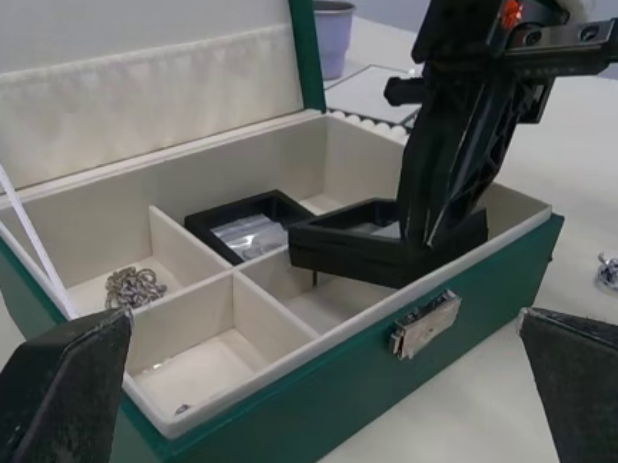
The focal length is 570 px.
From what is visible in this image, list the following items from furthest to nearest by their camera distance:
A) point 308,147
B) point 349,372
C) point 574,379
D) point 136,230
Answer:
point 308,147, point 136,230, point 349,372, point 574,379

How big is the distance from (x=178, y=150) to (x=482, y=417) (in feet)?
0.68

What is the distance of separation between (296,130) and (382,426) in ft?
0.65

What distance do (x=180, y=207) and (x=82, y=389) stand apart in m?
0.26

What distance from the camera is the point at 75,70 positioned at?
11.49 inches

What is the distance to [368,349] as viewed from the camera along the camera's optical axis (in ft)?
0.66

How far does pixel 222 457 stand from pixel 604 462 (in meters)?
0.12

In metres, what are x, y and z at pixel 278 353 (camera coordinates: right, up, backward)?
(-0.014, -0.054, -0.246)

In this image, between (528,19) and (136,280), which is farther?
(136,280)

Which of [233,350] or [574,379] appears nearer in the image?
[574,379]

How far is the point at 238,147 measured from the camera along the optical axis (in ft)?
1.10

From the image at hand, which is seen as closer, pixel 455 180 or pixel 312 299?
pixel 455 180

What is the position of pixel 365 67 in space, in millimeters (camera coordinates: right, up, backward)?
(67, 196, -703)

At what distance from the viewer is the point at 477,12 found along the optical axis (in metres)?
0.23

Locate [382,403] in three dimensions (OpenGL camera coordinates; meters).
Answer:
(0.030, -0.071, -0.232)

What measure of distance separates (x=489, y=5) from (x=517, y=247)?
3.99 inches

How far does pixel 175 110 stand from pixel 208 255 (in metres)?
0.10

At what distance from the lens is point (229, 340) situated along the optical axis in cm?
26.5

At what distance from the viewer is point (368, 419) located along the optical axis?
23.0cm

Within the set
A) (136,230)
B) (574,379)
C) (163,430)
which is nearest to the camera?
(574,379)

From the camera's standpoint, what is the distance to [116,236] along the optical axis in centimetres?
29.9

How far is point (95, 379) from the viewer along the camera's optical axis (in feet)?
0.26

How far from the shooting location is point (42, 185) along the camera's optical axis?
285mm
